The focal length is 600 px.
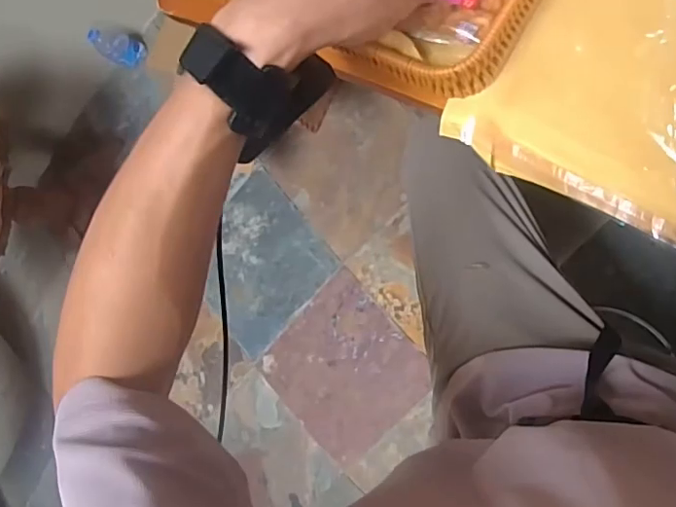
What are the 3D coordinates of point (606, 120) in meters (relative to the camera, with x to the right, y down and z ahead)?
(0.166, -0.088, 0.347)

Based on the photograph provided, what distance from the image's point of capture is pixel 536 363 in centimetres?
50.1

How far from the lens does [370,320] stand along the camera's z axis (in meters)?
1.185

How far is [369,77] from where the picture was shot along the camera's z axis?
415 millimetres

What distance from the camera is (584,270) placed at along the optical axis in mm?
1033

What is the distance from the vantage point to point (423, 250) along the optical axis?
62.0 cm

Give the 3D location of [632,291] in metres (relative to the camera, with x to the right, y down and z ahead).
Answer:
(0.535, 0.067, 0.997)

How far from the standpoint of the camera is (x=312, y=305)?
1.238m

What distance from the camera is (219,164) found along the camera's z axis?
0.284 metres

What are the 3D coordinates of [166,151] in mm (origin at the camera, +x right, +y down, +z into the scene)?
(-83, -47, 272)

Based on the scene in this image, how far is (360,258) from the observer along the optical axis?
3.953 ft

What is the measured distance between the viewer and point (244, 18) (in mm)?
262
